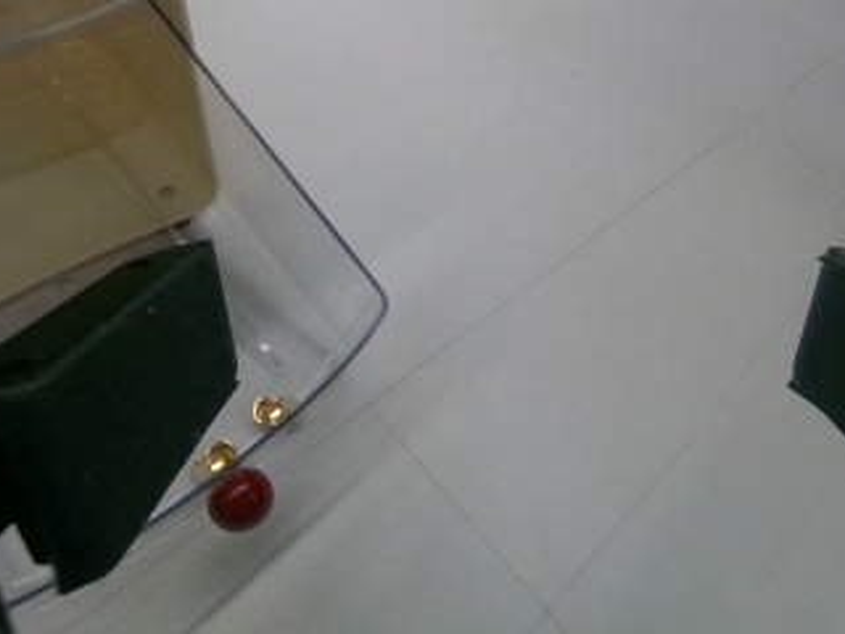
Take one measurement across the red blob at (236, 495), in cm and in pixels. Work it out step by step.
True span: about 1.4 cm
Opposite edges: (223, 482), (260, 519)
Span in the image = sqrt((260 - 223)^2 + (519 - 482)^2) = 52 px
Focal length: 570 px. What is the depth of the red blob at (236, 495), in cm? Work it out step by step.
Distance from the camera = focal length * true span / span in the image = 570 * 1.4 / 52 = 15.3 cm
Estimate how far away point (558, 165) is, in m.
0.290
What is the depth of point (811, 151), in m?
0.345
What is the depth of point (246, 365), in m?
0.203
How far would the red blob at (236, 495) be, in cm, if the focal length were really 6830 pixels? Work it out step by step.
Distance from the camera = focal length * true span / span in the image = 6830 * 1.4 / 52 = 183.9 cm
